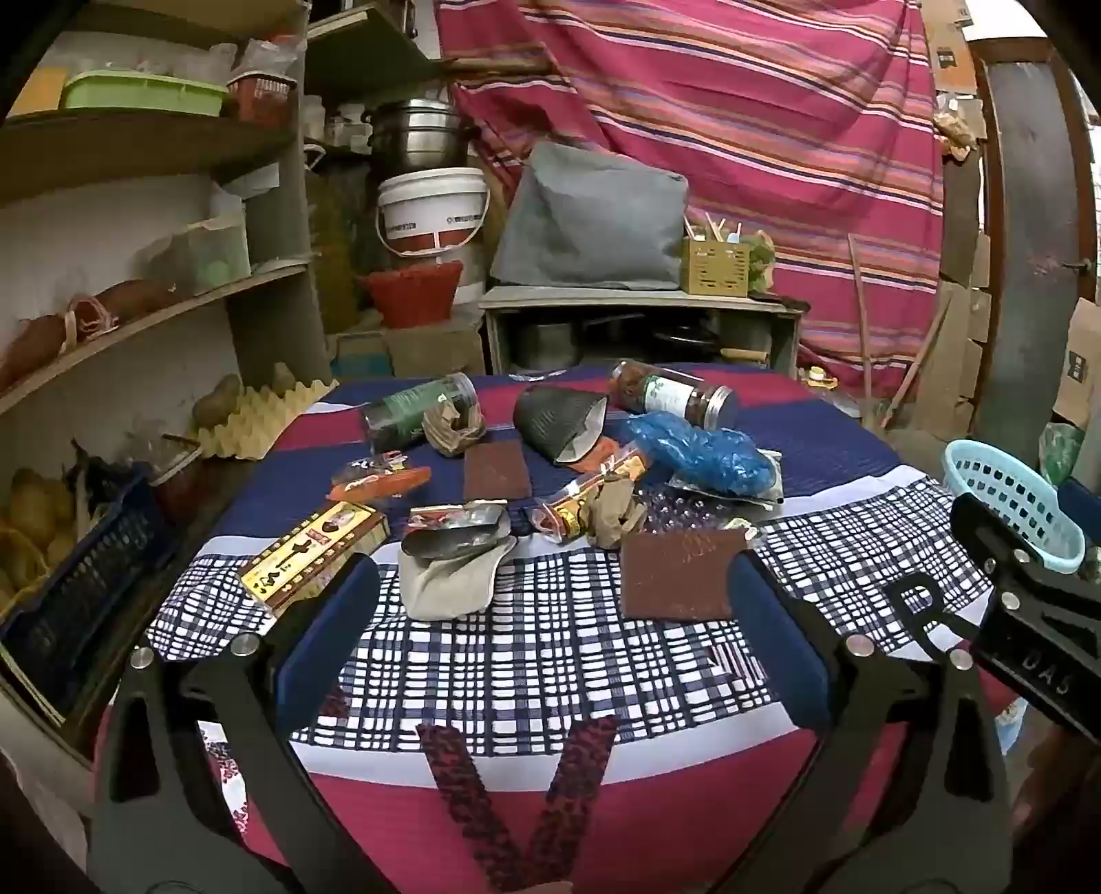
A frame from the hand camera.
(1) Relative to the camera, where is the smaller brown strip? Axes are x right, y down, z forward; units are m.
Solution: (-0.048, 0.030, 0.375)
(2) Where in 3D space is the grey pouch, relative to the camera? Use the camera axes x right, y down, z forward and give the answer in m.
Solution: (-0.060, 0.085, 0.245)
